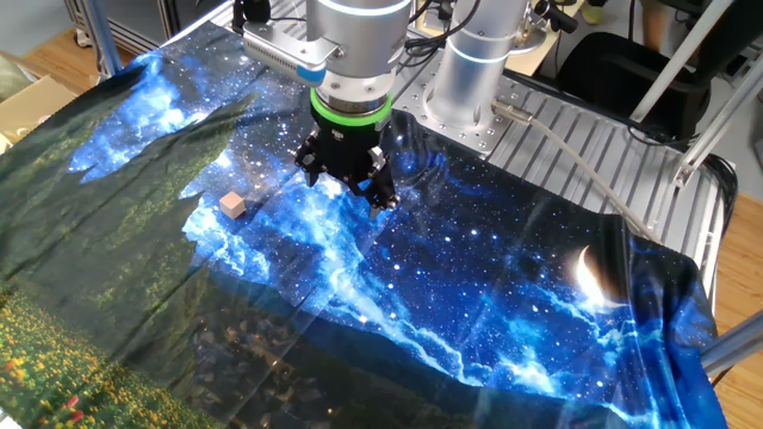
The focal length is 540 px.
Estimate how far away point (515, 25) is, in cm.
97.4
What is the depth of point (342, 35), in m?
0.484
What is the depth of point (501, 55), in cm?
101.6
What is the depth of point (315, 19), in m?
0.491
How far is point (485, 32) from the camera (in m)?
0.969
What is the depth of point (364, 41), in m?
0.487
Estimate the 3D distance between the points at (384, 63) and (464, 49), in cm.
54.2
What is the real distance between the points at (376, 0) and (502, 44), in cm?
59.9
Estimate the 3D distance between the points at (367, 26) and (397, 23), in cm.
3.0
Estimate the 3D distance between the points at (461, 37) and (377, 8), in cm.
57.8
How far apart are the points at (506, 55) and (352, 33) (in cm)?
62.2
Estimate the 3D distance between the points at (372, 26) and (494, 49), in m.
0.572
